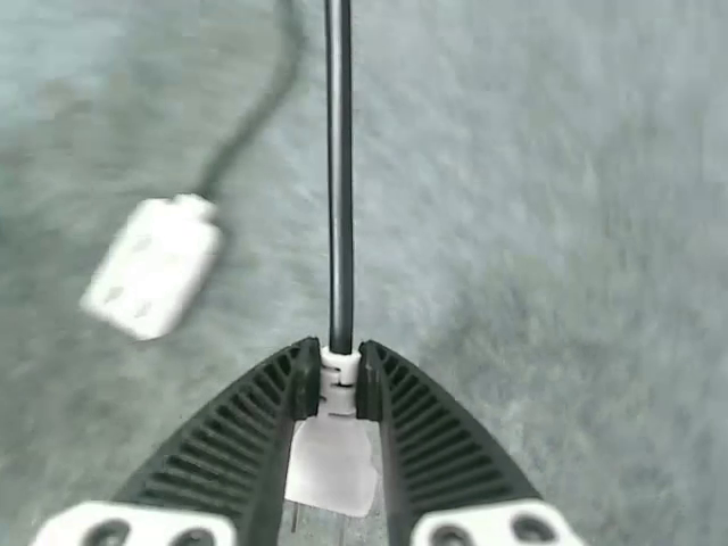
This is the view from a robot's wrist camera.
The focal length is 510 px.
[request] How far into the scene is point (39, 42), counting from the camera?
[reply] 0.216 m
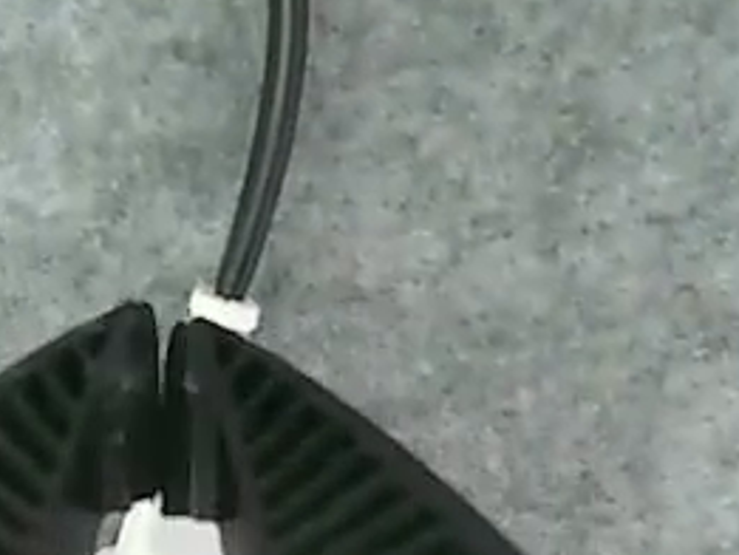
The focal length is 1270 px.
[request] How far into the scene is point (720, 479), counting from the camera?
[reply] 0.159 m
